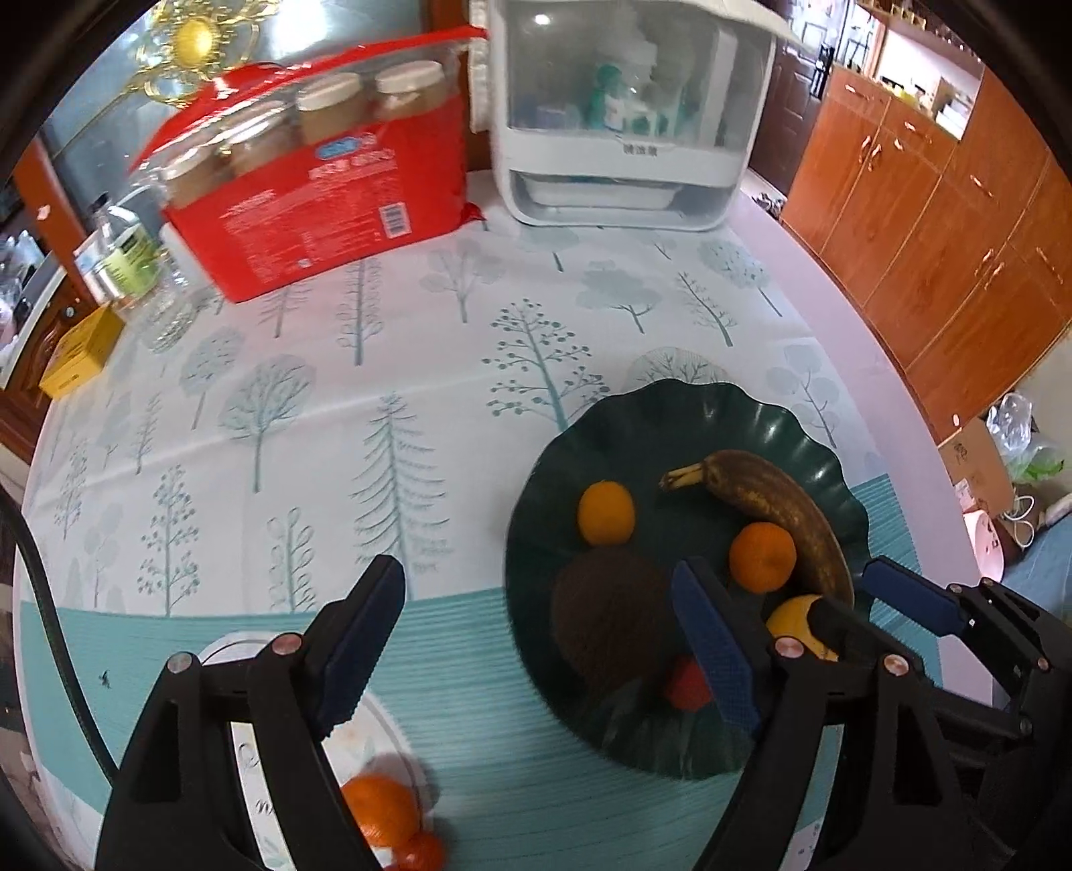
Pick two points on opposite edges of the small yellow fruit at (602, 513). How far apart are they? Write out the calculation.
Real size ~ 3.1 cm
Opposite edges: (577, 513), (634, 513)
Apparent size = 634 - 577 = 57 px
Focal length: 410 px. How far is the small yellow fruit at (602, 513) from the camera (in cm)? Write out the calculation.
Distance from the camera = focal length * real size / apparent size = 410 * 3.1 / 57 = 22.3 cm
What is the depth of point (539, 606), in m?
0.20
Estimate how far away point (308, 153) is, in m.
0.23
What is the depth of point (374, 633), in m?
0.09
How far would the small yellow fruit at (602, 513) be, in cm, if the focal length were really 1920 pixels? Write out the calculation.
Distance from the camera = focal length * real size / apparent size = 1920 * 3.1 / 57 = 104.4 cm
